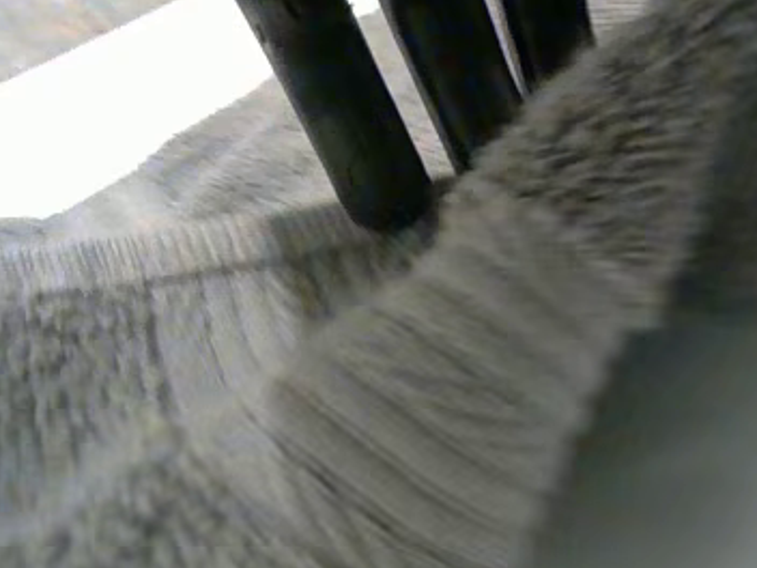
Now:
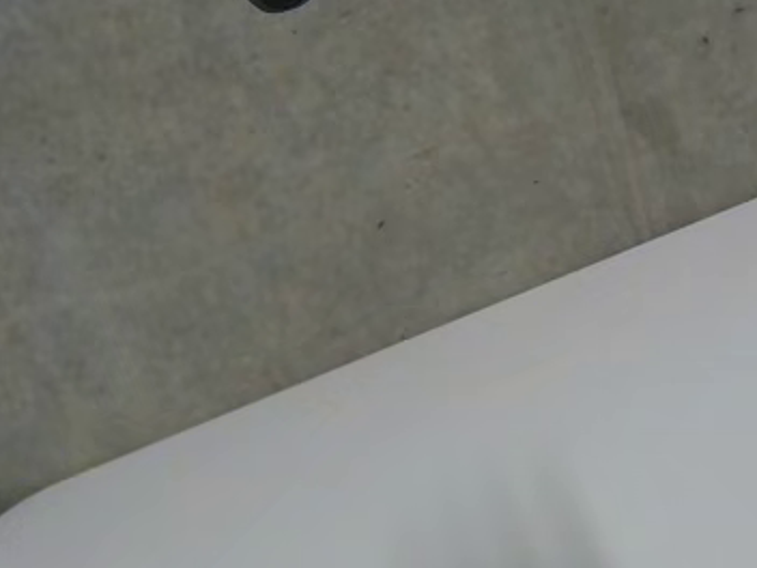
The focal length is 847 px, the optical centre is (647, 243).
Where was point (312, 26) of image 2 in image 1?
out of view
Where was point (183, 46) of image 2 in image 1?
out of view
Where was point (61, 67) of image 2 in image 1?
out of view
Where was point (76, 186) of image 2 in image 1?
out of view
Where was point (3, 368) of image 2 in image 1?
out of view
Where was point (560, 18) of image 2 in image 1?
out of view
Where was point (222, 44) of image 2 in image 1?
out of view
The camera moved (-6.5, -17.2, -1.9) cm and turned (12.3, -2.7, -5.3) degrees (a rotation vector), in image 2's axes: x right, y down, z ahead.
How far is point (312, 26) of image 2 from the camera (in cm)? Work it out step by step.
In image 1: out of view, so can't triangulate
Depth ≈ 62.2 cm
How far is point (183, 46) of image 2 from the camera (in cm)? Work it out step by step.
In image 1: out of view, so can't triangulate
Depth ≈ 59.7 cm
